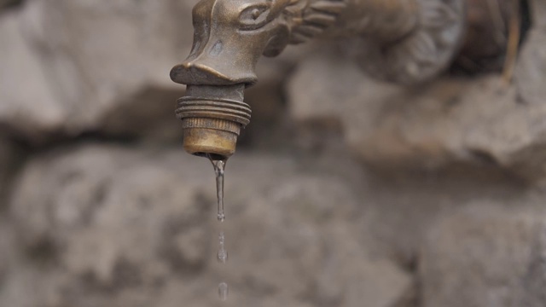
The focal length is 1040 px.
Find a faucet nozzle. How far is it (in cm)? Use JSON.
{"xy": [212, 118], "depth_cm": 37.1}
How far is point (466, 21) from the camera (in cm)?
47.8
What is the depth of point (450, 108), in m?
0.49
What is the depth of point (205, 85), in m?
0.37
